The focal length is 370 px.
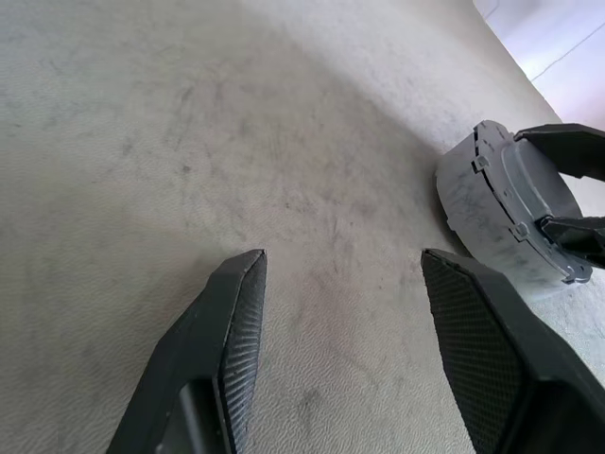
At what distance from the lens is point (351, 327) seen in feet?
0.288

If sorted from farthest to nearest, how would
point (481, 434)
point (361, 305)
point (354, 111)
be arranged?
point (354, 111) > point (361, 305) > point (481, 434)

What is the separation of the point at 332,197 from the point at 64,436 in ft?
0.288

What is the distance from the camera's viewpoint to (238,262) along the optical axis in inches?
3.40

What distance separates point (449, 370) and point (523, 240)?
55mm

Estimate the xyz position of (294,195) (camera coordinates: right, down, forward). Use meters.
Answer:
(-0.002, -0.010, 0.108)

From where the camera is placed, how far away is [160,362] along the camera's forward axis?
62mm

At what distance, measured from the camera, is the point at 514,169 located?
131 mm

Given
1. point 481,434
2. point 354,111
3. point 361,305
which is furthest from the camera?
point 354,111

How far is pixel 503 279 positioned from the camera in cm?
7.2

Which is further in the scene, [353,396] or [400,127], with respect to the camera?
[400,127]

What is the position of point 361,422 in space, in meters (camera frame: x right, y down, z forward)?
(0.013, 0.041, 0.078)

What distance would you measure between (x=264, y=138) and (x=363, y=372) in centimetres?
7.3

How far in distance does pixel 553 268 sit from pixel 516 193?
0.088 ft

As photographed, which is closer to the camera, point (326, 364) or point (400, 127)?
point (326, 364)

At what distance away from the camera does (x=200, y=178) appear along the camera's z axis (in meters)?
0.091

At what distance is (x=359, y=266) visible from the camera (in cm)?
10.3

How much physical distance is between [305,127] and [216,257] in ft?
0.237

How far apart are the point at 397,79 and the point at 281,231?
0.140 metres

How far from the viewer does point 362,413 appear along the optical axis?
79mm

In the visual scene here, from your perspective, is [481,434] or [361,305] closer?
[481,434]

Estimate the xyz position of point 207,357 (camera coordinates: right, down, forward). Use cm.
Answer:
(-1.5, 2.1, 6.0)

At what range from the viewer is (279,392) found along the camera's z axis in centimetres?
6.8
